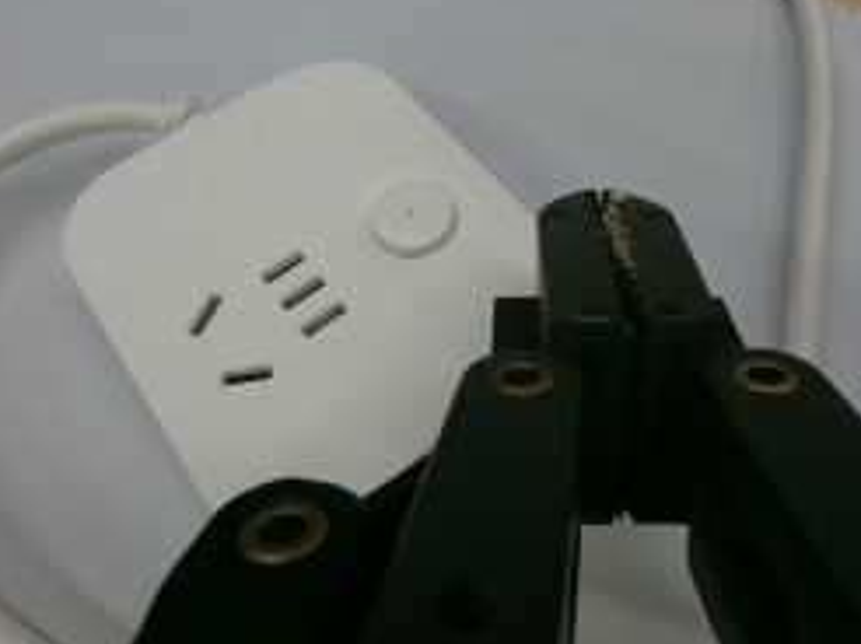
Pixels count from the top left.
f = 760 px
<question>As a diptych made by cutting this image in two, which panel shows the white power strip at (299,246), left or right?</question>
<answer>left</answer>
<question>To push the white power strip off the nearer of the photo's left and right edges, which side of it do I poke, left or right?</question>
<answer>right</answer>
